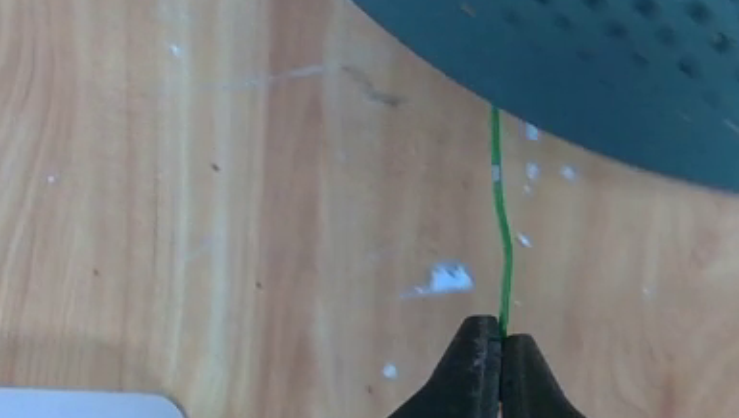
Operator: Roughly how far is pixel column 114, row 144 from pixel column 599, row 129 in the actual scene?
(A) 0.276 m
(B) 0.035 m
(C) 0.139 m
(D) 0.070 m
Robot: (C) 0.139 m
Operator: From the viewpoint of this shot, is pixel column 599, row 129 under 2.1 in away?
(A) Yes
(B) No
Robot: (B) No
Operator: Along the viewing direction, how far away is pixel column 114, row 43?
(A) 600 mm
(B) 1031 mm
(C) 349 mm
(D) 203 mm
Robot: (D) 203 mm
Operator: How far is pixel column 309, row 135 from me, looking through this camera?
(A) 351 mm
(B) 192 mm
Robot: (B) 192 mm
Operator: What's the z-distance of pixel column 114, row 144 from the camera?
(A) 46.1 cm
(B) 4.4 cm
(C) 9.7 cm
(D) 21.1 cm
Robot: (D) 21.1 cm
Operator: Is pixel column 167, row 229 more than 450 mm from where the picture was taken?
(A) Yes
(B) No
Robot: (B) No
